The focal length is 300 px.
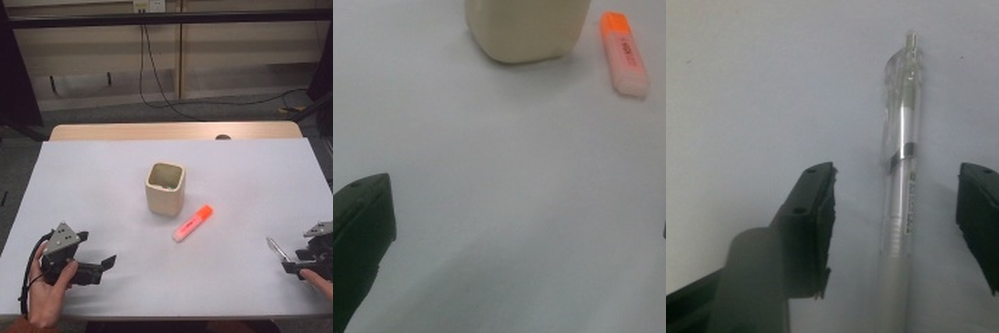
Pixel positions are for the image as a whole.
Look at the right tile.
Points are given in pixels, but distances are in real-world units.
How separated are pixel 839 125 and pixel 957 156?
0.05 m

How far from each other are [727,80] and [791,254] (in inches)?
4.37

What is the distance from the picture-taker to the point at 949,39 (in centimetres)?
13.4

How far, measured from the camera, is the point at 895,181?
0.384ft

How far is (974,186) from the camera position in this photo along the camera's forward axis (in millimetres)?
79

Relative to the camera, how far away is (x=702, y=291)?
64mm

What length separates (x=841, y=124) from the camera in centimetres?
13.6

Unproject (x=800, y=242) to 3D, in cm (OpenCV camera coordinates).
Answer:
(-0.7, 1.8, 7.1)

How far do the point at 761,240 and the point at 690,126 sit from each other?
0.11 m

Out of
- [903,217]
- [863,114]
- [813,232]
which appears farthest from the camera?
[863,114]

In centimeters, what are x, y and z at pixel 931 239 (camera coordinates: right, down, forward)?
(4.0, 2.9, 11.6)

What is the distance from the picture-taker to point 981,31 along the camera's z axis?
13.1cm

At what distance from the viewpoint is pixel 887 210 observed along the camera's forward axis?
11.7 centimetres

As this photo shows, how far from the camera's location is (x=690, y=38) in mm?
166

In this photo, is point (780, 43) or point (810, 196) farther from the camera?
point (780, 43)

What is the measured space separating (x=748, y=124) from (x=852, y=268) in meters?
0.08

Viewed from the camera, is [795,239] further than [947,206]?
No

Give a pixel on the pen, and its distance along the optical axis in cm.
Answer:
(902, 104), 12.8 cm
